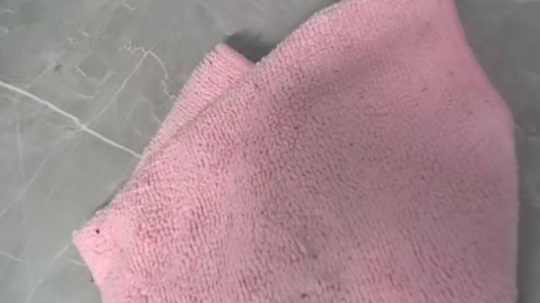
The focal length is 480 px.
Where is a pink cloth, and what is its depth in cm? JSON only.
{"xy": [298, 253], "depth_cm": 16.5}
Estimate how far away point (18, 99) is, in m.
0.268
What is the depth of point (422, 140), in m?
0.167
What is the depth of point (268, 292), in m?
0.164
